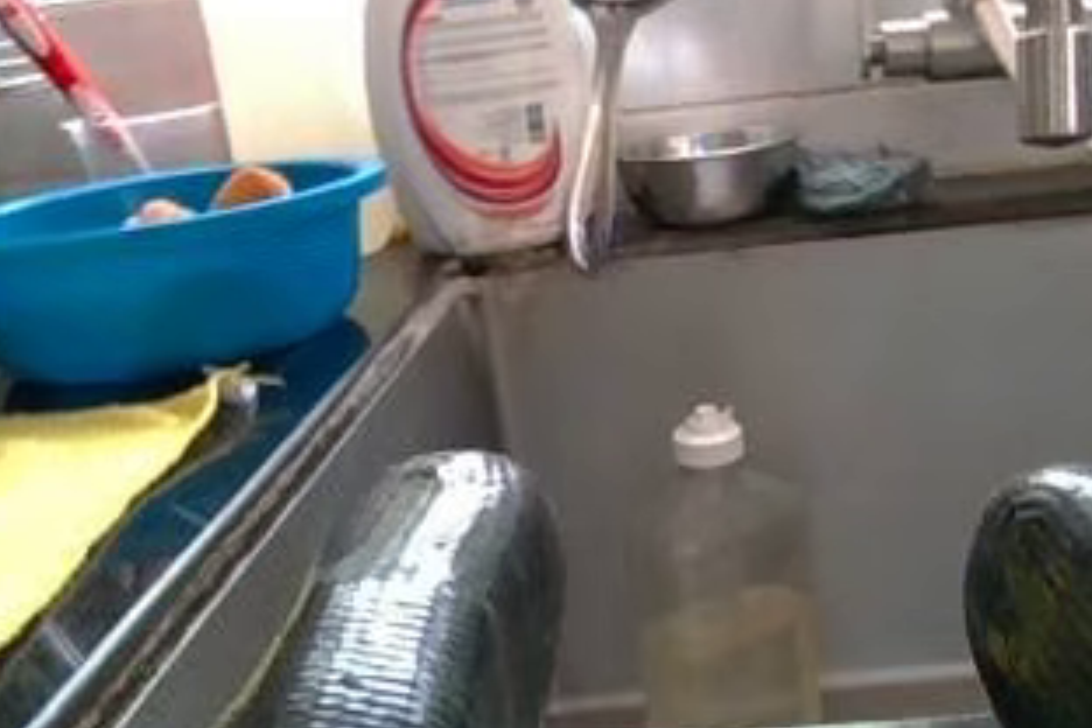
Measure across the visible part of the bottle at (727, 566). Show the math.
Physical size ≈ 7.2 cm
Edge pixels: (639, 573), (806, 560)
Size in pixels = sqrt((806 - 639)^2 + (573 - 560)^2) = 168 px
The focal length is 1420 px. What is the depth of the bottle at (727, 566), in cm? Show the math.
Distance from the camera = focal length * physical size / size in pixels = 1420 * 7.2 / 168 = 60.9 cm
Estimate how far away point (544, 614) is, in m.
0.094
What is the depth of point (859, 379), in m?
0.627
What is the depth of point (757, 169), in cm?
61.2
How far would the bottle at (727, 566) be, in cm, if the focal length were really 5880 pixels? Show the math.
Distance from the camera = focal length * physical size / size in pixels = 5880 * 7.2 / 168 = 252.0 cm
